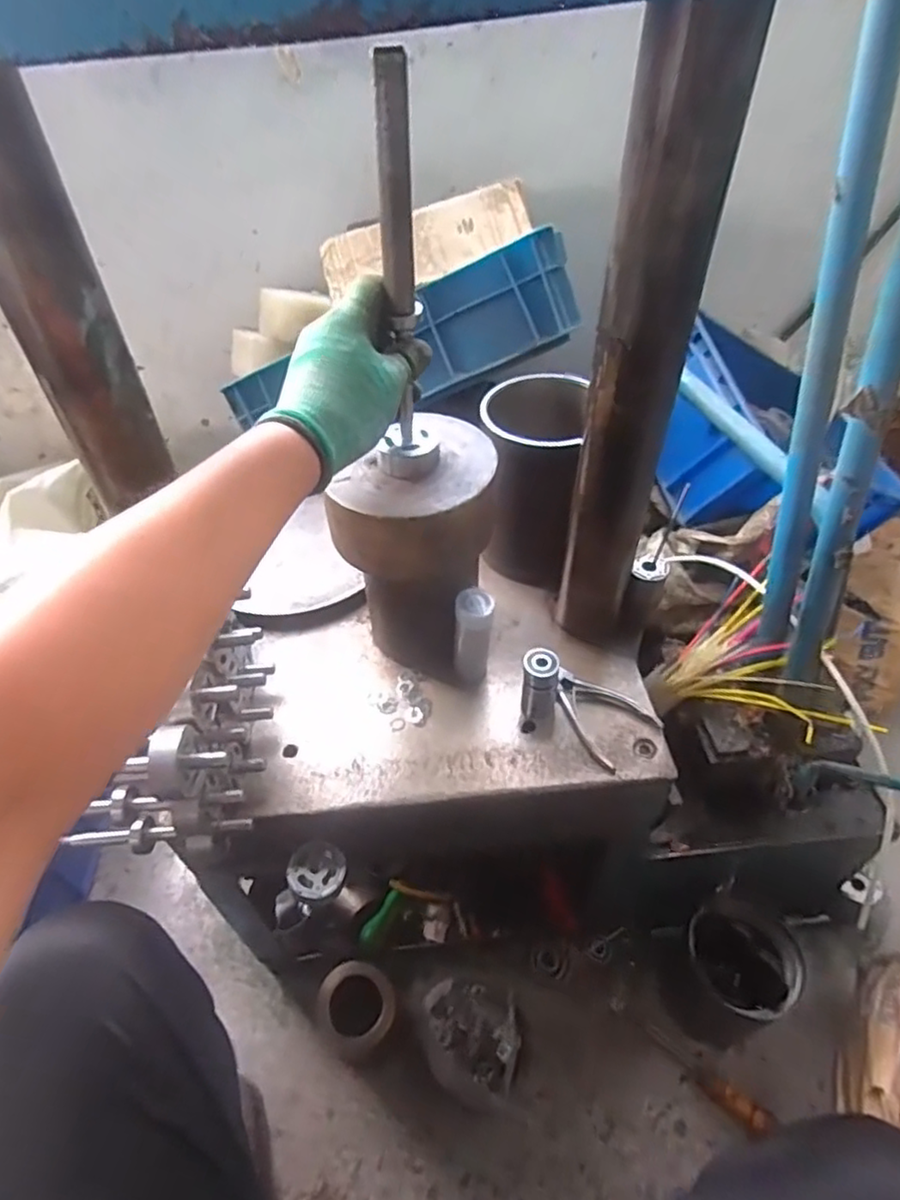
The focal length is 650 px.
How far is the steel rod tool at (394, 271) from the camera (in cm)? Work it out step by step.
Edges: (389, 47), (406, 448)
Real size across the view: about 27.3 cm
Apparent size = sqrt((406 - 389)^2 + (448 - 47)^2) = 401 px
Distance = focal length * real size / apparent size = 650 * 27.3 / 401 = 44.3 cm
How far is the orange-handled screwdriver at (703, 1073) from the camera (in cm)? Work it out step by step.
Edges: (646, 1024), (768, 1133)
Real size across the view: about 18.8 cm
Apparent size = sqrt((768 - 646)^2 + (1133 - 1024)^2) = 164 px
Distance = focal length * real size / apparent size = 650 * 18.8 / 164 = 74.5 cm
